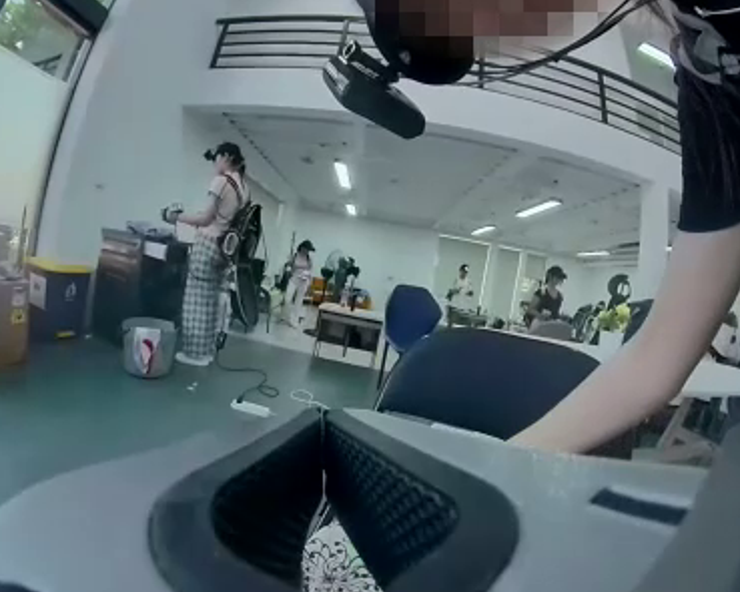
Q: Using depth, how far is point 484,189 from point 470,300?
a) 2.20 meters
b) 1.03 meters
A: a
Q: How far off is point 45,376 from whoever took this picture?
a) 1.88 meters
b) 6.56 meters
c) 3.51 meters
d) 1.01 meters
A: d
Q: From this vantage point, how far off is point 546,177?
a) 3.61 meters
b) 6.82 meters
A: a
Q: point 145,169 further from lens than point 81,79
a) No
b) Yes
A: b
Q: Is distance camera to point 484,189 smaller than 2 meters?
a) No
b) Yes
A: a
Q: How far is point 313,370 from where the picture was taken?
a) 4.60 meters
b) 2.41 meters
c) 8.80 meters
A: b
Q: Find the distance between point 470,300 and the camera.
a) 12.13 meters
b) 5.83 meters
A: b
